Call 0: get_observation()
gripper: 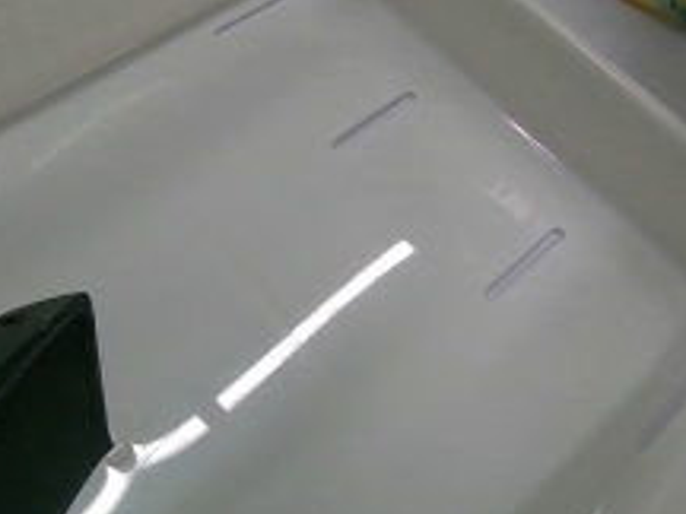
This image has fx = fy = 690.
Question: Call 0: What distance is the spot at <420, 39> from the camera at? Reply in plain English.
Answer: It's about 23.0 centimeters away.

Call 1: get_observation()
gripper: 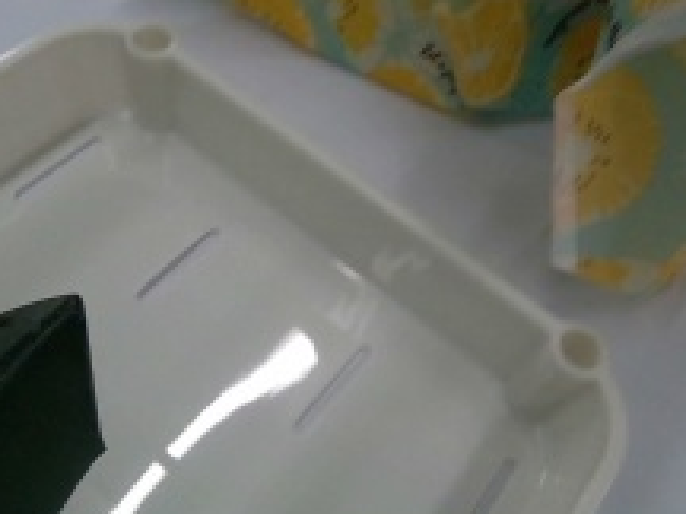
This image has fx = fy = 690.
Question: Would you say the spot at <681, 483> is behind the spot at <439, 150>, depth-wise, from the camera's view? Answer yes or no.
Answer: No.

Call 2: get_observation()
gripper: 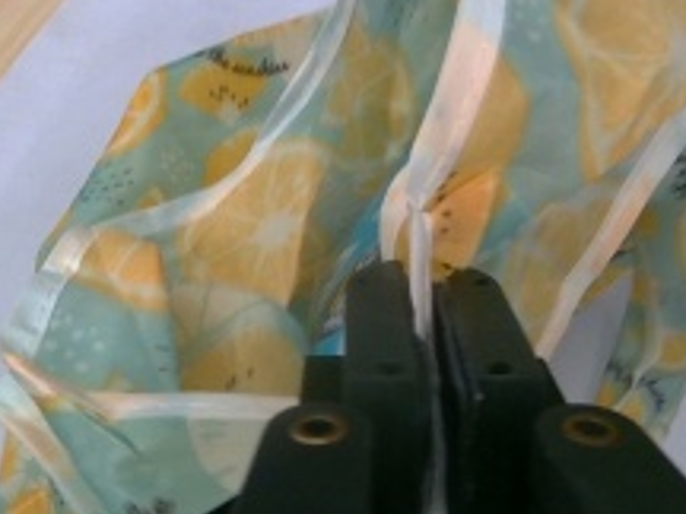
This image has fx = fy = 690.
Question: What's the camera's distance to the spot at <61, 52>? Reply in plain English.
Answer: Approximately 43.9 centimeters.

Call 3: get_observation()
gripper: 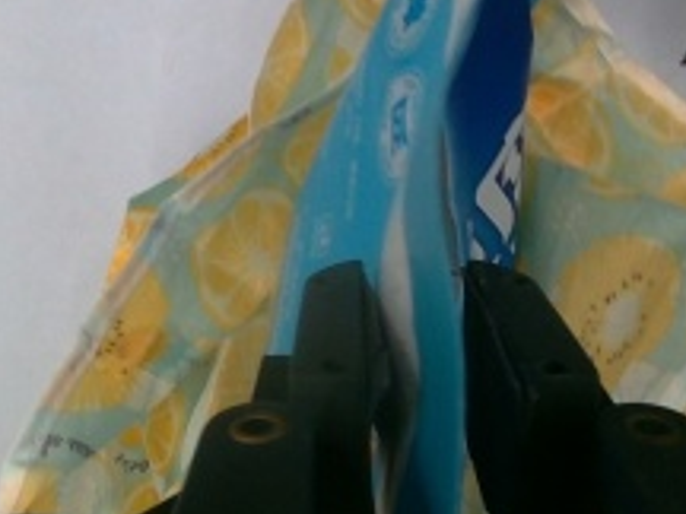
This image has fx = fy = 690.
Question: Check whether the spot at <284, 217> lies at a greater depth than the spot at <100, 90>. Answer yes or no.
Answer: No.

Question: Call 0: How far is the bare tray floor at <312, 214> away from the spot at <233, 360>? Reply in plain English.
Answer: They're about 4.9 centimeters apart.

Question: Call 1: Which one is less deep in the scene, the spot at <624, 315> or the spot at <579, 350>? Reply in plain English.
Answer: The spot at <579, 350> is closest.

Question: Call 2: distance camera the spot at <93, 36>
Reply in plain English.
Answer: Roughly 44.6 centimeters from the viewpoint.

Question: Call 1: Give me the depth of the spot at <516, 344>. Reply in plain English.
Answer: The camera is 19.8 centimeters from the spot at <516, 344>.

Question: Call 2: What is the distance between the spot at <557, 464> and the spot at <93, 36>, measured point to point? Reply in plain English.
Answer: My estimate is 45.2 centimeters.

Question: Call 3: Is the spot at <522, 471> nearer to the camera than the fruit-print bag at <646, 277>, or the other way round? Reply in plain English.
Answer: That's the spot at <522, 471>.

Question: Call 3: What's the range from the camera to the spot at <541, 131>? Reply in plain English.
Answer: I'd estimate 24.0 centimeters.

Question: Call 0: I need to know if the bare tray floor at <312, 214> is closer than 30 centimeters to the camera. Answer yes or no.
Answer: Yes.

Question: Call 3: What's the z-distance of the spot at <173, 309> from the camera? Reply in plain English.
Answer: Estimated at 20.3 centimeters.

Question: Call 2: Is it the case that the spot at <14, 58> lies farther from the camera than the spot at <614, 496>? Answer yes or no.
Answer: Yes.

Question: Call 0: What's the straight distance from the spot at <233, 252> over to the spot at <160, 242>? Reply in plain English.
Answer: Around 2.0 centimeters, point to point.

